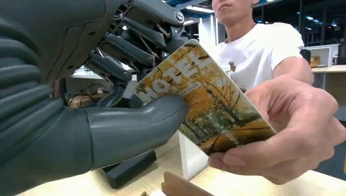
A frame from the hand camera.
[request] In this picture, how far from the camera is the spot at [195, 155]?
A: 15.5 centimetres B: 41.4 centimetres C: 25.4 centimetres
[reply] B: 41.4 centimetres
